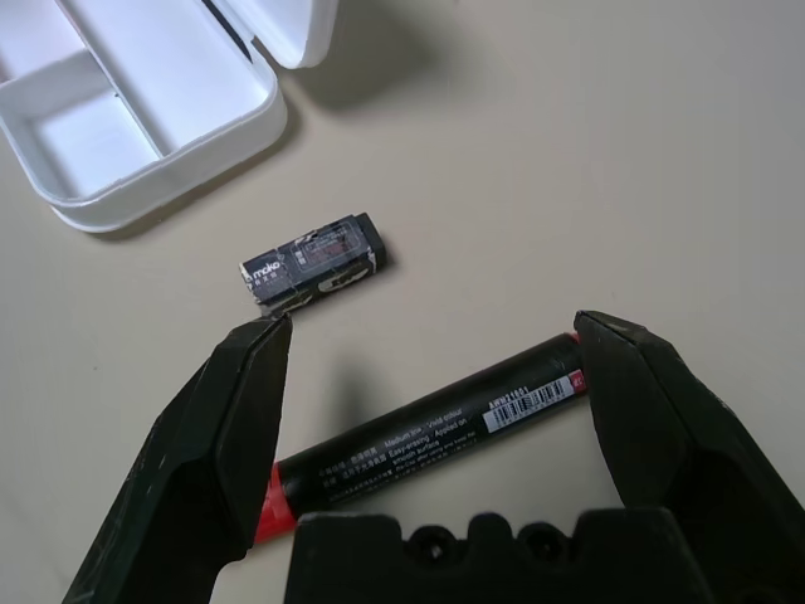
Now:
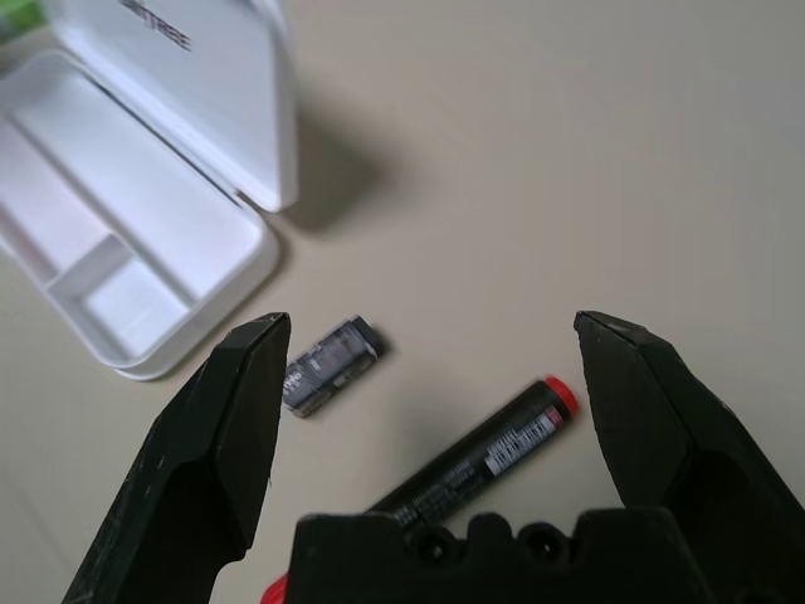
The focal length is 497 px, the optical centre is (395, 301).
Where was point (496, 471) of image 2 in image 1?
[492, 427]
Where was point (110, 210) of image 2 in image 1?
[91, 25]
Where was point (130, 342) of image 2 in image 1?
[80, 180]
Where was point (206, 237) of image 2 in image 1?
[203, 83]
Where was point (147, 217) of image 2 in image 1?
[136, 43]
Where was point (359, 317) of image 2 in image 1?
[364, 214]
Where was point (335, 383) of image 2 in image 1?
[319, 286]
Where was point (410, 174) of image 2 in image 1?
[462, 69]
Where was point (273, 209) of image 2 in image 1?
[292, 66]
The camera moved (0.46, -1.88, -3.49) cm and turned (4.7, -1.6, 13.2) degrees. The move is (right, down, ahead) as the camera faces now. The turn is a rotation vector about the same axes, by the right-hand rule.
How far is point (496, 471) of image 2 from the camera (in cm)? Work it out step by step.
Same point in image 1: (492, 427)
Lens distortion: small
Without the rotation = (492, 427) rotated by (-4.7, 1.6, -13.2) degrees = (541, 444)
Parallax in x = 541 - 496 = 45 px
Pixels from centre = 541 - 395 = 146 px
Depth = (focal length · move right - pixels from centre · move ahead) / parallax = (497 · 0.46 - 146 · (-3.49)) / 45 = (228.62 - (-509.54)) / 45 = 738.16 / 45 = 16.4 cm
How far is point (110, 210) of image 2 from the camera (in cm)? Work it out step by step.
Same point in image 1: (91, 25)
Lens distortion: small
Without the rotation = (91, 25) rotated by (-4.7, 1.6, -13.2) degrees = (72, 150)
Parallax in y = 150 - 210 = -60 px
Pixels from centre = 150 - 301 = -151 px
Depth = (focal length · move down - pixels from centre · move ahead) / parallax = (497 · (-1.88) - (-151) · (-3.49)) / (-60) = (-934.36 - 526.99) / (-60) = -1461.35 / (-60) = 24.4 cm
